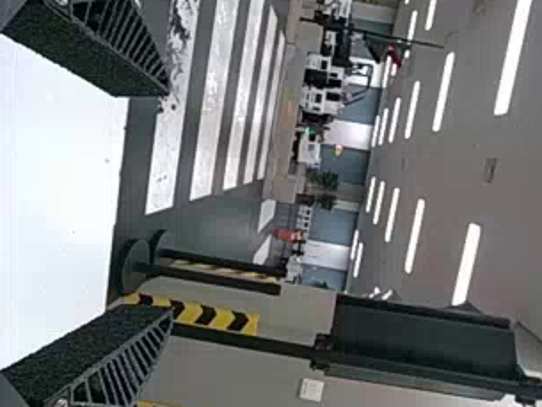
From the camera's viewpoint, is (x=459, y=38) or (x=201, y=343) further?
(x=459, y=38)

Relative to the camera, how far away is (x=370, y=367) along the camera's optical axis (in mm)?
1372

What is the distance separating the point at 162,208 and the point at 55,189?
2.27 metres

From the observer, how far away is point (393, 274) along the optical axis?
7237 millimetres

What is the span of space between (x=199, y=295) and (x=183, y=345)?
308mm

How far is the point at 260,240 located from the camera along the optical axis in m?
7.45

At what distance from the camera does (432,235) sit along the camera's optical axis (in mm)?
5293

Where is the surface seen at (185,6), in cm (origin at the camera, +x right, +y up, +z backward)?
(-51.4, 120.8, -240.7)

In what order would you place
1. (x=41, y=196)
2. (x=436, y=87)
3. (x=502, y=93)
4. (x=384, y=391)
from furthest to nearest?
(x=436, y=87)
(x=502, y=93)
(x=384, y=391)
(x=41, y=196)

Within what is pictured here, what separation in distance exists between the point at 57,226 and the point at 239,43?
11.713 feet

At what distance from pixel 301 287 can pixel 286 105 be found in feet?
15.49

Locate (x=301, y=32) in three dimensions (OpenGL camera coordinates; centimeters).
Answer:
(50.9, 283.2, -633.4)

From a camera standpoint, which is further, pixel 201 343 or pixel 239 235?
pixel 239 235

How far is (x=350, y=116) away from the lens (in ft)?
44.62

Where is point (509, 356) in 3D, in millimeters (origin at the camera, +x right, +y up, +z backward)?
(916, -592, -1390)

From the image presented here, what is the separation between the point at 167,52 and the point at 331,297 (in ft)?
6.39

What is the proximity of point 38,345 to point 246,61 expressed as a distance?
154.37 inches

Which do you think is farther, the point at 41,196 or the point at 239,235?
the point at 239,235

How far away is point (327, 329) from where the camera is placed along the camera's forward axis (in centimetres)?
226.0

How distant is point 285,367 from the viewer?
2.25 metres

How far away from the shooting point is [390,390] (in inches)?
85.43

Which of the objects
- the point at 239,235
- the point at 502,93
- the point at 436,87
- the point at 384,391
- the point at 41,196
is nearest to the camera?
the point at 41,196

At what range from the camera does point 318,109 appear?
363.41 inches
